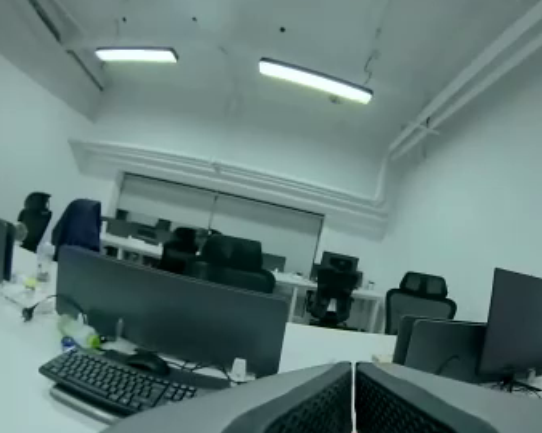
Work out how far pixel (486, 127) is from the camera's viewpoint. Round it. Reply in plain English. Answer: About 5 ft from the camera.
Quick one: depth of pixel (278, 154)? Round it. Reply in plain English. Answer: I'd say 12 ft.
Which sits closer to the camera, pixel (299, 332) or pixel (414, 72), in this frame? Reply in plain English. Answer: Pixel (299, 332) sits closer.
If you measured straight from pixel (299, 332) to pixel (436, 117) with a ruler, what would you get? Round it. Reply in plain English. Answer: Looks like 8 ft.
How far is it from pixel (430, 141) over to pixel (372, 153)? Round it. Reply in plain English. Answer: Approximately 3 ft.
Please tell me the depth of pixel (436, 117) as seen from the camera. Round it. Reply in plain English. Answer: It's 7 ft away.
Distance of pixel (430, 141) from the lens? Round it. Reply in plain English. Answer: Maybe 9 ft.
From the camera, how far is pixel (372, 153)? Round it. Reply in plain English. Answer: Maybe 12 ft.
